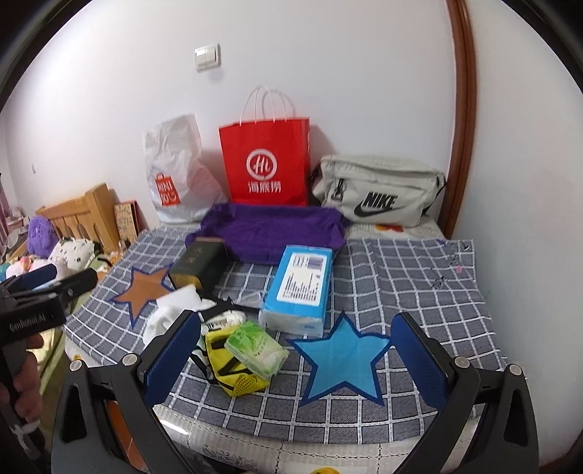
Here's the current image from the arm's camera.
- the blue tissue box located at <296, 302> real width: 4 inches
